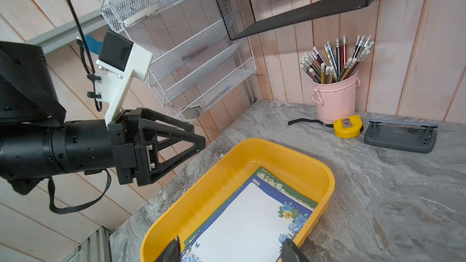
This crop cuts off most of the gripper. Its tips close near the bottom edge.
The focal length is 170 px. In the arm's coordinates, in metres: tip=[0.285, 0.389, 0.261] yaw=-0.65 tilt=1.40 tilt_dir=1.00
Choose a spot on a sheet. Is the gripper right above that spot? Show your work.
Sheet: pixel (243, 234)
Where the gripper would land: below the image
Error right in the image ≈ -0.074 m
Error up in the image ≈ 0.137 m
Image right, in the arm's axes = (cos(yaw), sin(yaw)) = (cos(-0.65), sin(-0.65)) = (0.796, -0.605)
Image up, in the arm's axes = (-sin(yaw), cos(yaw)) = (0.605, 0.796)
Move = error right × image right + error up × image up = -0.074 × (0.796, -0.605) + 0.137 × (0.605, 0.796) = (0.024, 0.154) m
Target = tip + move = (0.285, 0.389) + (0.024, 0.154) = (0.309, 0.543) m
Length of the move = √(0.024² + 0.154²) = 0.156 m
Lined up (within 0.02 m)? 0.156 ≥ 0.02, so no
